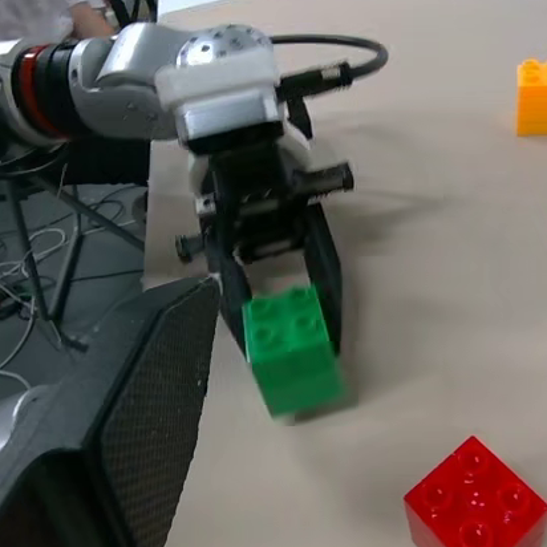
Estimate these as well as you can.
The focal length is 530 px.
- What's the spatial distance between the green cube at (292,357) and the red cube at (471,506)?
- 8.1cm.
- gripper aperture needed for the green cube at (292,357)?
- 3.0cm.
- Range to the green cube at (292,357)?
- 19.7cm.
